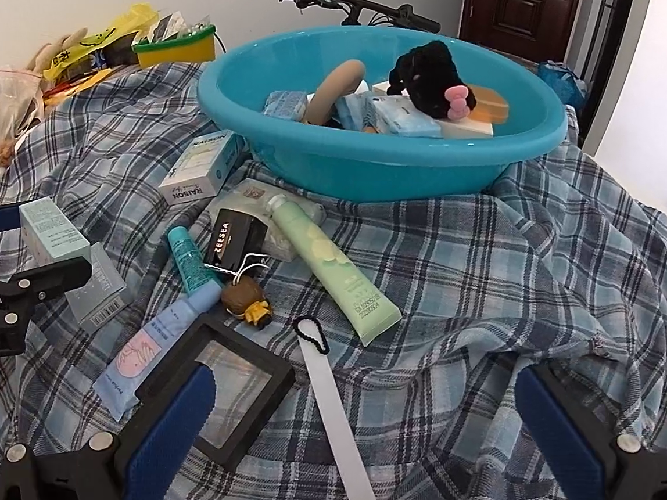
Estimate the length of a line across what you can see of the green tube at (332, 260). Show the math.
True span ≈ 10.8 cm
Edge pixels: (289, 201), (384, 331)
Apparent span = √((384 - 289)² + (331 - 201)²) = 161 px
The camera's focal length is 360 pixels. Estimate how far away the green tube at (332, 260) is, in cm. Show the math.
Depth = focal length × true span / apparent span = 360 × 10.8 / 161 = 24.1 cm
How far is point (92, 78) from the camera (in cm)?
43.1
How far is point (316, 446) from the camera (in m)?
0.17
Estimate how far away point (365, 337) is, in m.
0.22
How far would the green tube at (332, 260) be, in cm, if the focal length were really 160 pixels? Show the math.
Depth = focal length × true span / apparent span = 160 × 10.8 / 161 = 10.7 cm
